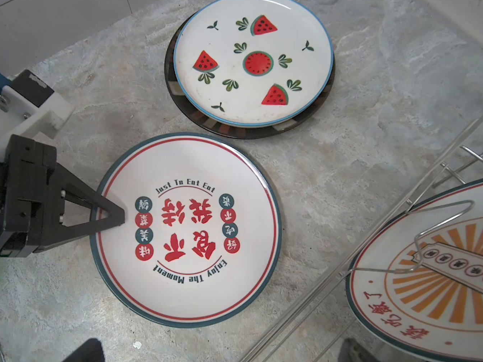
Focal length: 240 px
Are the fingertips left or right of the red-character plate at (187, 262) from this viewpoint?

right

Determine whether a 40 cm forward translation of the gripper moves the fingertips beyond the point level with the red-character plate at (187, 262). Write 1 for yes and 0 for no.

1

